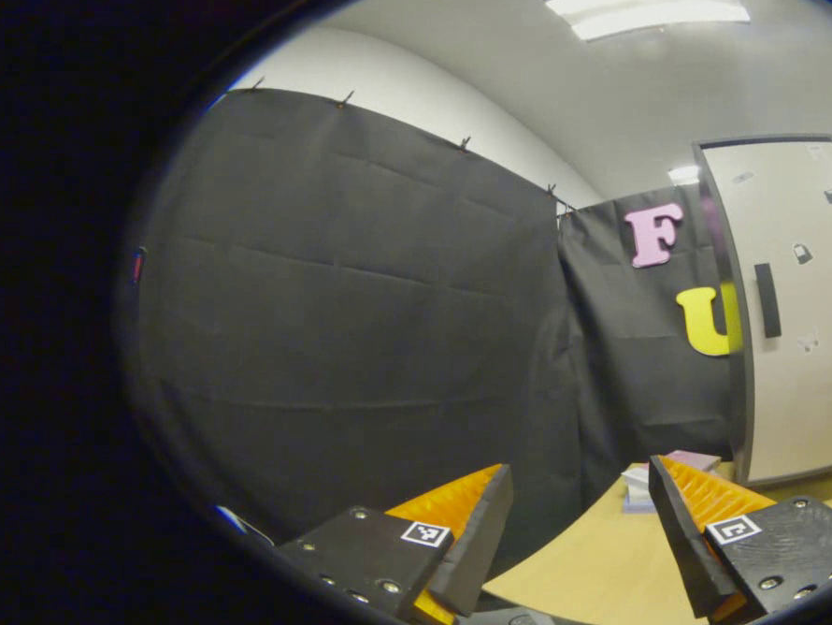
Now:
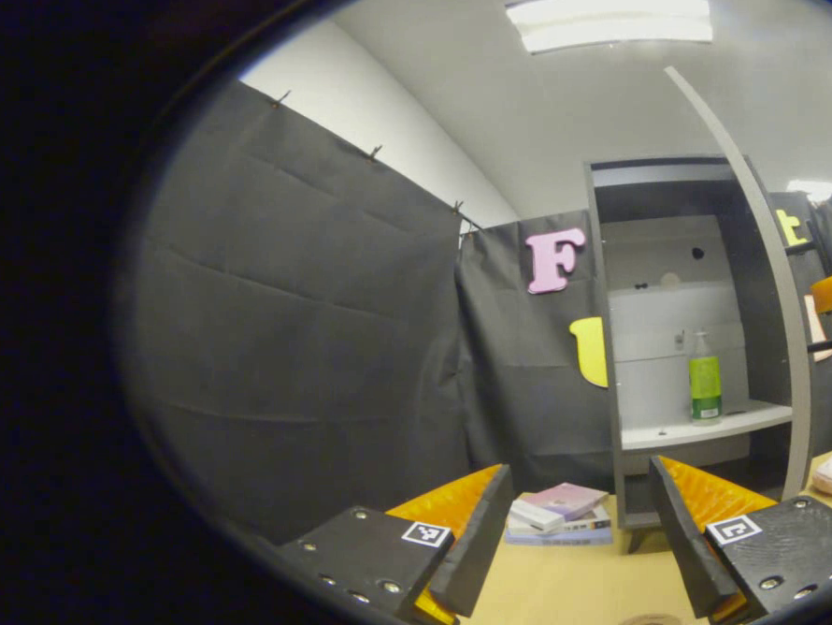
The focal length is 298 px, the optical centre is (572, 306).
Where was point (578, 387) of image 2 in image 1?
[687, 357]
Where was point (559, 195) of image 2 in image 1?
[638, 172]
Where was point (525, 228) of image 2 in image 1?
[622, 206]
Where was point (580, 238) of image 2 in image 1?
[678, 212]
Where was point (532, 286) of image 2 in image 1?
[636, 261]
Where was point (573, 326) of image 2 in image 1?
[680, 296]
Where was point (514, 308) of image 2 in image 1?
[620, 282]
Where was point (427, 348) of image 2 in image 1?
[541, 325]
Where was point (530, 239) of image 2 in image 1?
[629, 216]
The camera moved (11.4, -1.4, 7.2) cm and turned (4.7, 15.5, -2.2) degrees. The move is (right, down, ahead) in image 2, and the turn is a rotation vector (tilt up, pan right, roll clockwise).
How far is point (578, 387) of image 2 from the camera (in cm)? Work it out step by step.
Match in image 1: (687, 357)
Lens distortion: too large to triangulate
Estimated depth ≈ 111.0 cm
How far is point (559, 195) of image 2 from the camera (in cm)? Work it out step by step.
Match in image 1: (638, 172)
Lens distortion: too large to triangulate
Estimated depth ≈ 330.4 cm
